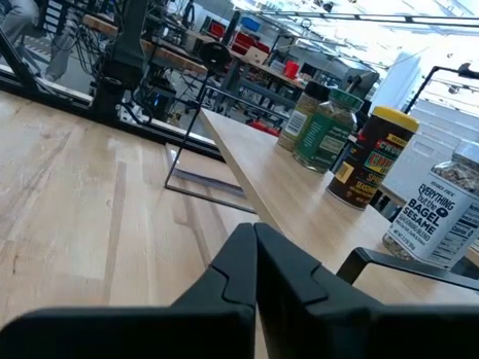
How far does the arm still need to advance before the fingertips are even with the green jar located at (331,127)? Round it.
34 cm
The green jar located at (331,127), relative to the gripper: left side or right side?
right
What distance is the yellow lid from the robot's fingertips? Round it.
31 cm
